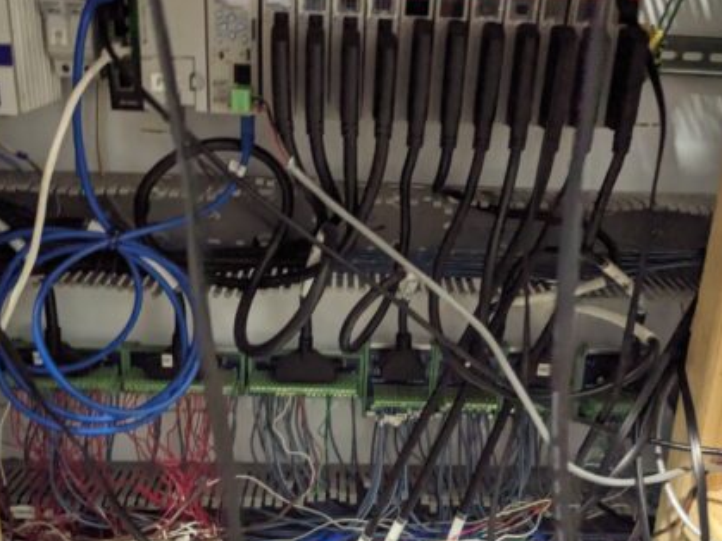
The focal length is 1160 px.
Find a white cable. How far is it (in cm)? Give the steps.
Position in the image: (473, 324)
Edges: (290, 159), (659, 483)
Span in pixels = √((659 - 290)² + (483 - 159)²) = 491 px
Actual span ≈ 42.1 cm
Depth = focal length × actual span / span in pixels = 1160 × 42.1 / 491 = 99.5 cm
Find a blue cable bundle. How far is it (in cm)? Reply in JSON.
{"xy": [80, 250], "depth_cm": 104.8}
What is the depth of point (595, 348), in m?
1.163
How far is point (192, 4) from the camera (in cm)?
102.6
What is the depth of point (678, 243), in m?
1.184
